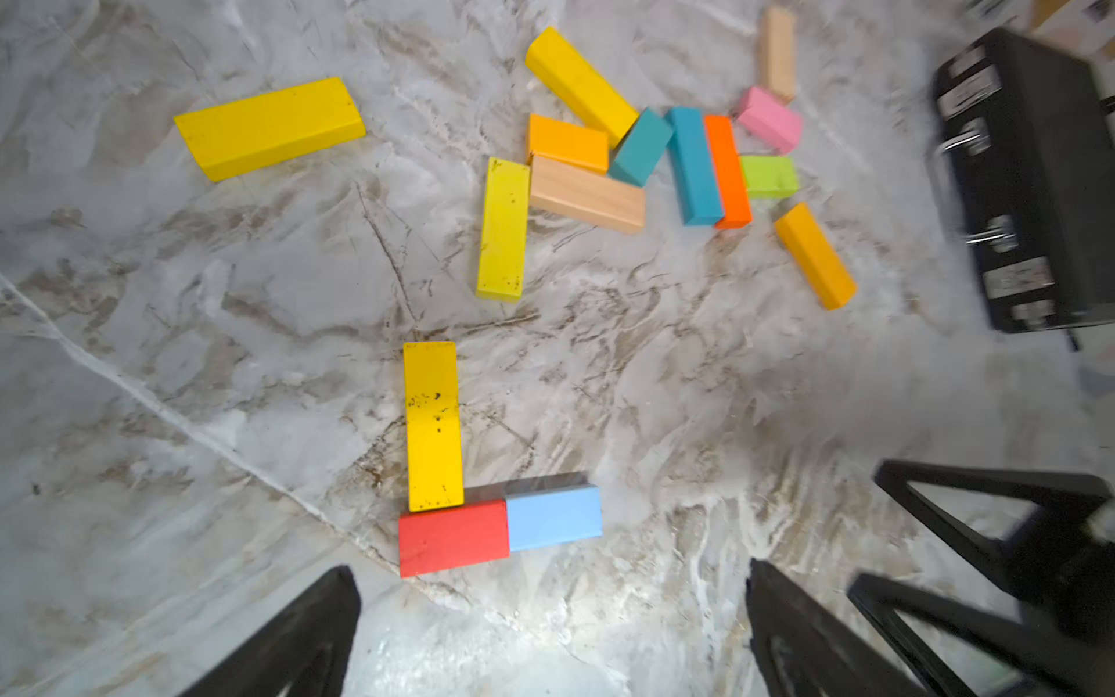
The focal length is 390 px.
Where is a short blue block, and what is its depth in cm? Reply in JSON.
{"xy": [555, 516], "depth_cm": 23.7}
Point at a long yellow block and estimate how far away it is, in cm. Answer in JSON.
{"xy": [555, 61], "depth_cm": 28.9}
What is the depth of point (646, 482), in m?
0.27
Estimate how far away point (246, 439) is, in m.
0.21
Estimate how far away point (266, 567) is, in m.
0.20
